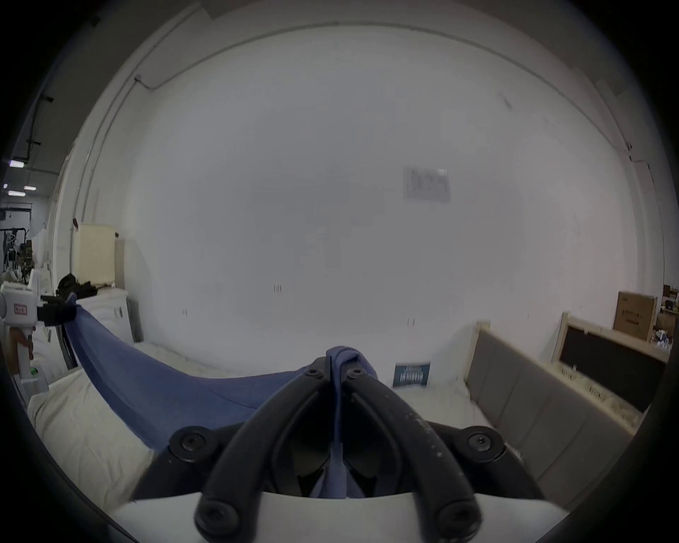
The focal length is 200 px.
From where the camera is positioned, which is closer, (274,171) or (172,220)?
(274,171)

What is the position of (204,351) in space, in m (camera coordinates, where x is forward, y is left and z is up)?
(0.907, 0.763, -0.448)

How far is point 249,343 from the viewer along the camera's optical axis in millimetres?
879

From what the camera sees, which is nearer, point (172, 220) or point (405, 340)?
point (405, 340)

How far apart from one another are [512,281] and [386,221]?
0.73m

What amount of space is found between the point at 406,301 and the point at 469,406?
53.7 cm

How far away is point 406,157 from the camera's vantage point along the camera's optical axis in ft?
2.59

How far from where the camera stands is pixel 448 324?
806 millimetres

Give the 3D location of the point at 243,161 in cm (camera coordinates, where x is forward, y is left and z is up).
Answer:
(84.2, 48.9, 55.9)

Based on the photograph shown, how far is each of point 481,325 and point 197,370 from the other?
1.38 metres

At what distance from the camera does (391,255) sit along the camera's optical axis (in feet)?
2.67

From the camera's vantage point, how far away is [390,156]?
0.80 metres

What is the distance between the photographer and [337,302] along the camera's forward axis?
841 millimetres

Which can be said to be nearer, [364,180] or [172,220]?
[364,180]

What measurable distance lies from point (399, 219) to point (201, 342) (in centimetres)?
120.0

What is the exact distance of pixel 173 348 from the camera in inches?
36.88

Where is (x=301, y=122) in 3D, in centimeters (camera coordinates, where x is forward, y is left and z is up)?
(81.3, 19.2, 75.0)

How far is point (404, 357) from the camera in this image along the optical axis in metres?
0.83

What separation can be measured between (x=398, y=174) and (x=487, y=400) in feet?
3.25

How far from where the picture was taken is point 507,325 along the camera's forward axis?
775mm

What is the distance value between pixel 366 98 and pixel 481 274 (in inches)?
41.47
